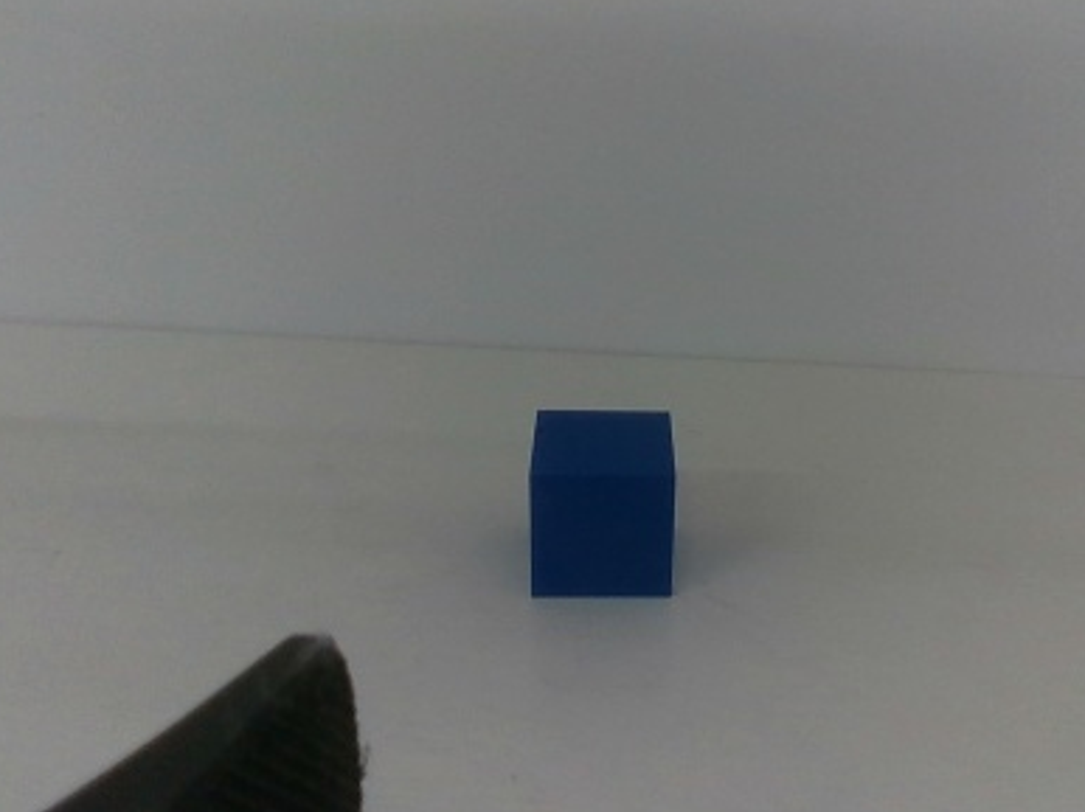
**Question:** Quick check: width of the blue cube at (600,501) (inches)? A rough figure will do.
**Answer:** Best guess: 2 inches.

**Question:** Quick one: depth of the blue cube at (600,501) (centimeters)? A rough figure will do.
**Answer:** About 43 centimeters.

